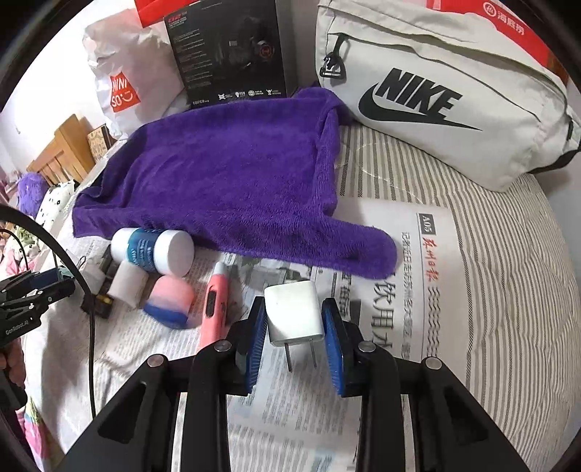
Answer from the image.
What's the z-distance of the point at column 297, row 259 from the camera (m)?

0.155 m

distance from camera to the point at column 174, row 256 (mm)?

146 mm

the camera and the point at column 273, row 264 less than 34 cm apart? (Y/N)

Y

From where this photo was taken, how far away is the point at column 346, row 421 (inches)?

3.8 in

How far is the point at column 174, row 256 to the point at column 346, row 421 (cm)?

15.7 cm

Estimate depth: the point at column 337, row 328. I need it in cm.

8.6 cm

